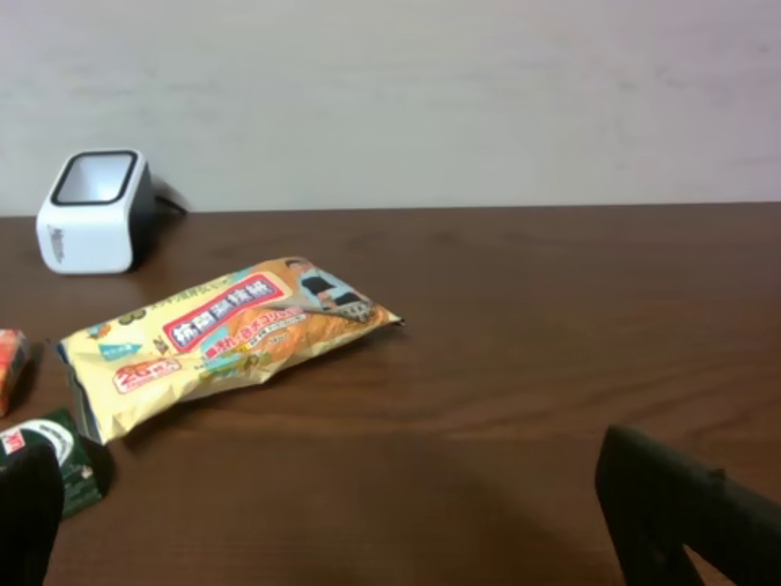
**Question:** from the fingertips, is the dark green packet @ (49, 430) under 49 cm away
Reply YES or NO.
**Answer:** YES

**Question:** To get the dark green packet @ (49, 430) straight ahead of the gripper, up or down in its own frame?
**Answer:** down

